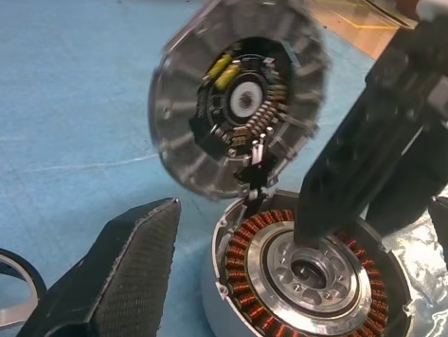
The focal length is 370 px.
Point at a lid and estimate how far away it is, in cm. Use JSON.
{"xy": [234, 103], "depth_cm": 15.9}
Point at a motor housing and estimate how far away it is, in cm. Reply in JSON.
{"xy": [244, 322], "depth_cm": 13.3}
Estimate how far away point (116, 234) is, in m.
0.075
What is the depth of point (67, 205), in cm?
17.8
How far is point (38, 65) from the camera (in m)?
0.260
